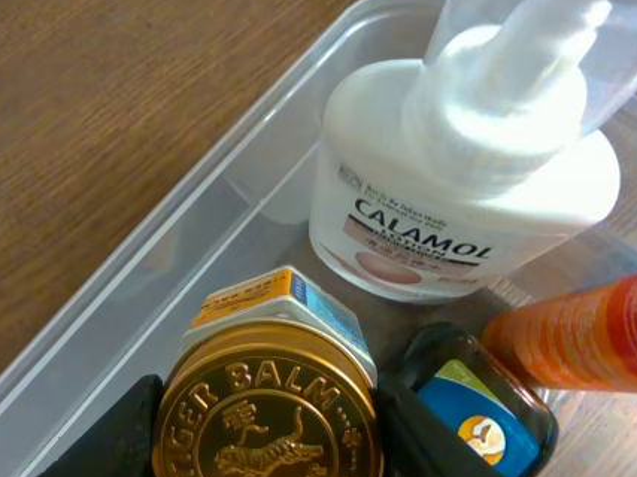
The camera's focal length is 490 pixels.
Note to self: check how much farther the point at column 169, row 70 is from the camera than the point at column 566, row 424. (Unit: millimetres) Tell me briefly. By about 35 mm.
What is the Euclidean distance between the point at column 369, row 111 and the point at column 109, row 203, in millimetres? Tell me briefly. ~137 mm
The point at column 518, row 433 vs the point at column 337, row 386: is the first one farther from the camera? yes
